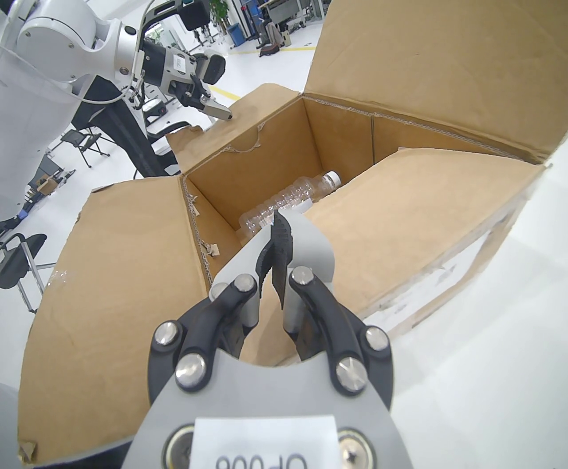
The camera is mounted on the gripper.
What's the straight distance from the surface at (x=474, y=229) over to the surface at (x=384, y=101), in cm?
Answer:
16.8 centimeters
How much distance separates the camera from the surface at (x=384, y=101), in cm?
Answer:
21.7 centimeters
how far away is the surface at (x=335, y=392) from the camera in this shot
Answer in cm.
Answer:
5.2 centimeters
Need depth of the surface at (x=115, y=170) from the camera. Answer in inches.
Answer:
124.2 inches
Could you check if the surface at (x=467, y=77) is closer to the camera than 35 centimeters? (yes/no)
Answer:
yes
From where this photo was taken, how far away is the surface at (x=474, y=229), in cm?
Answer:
11.7 centimeters
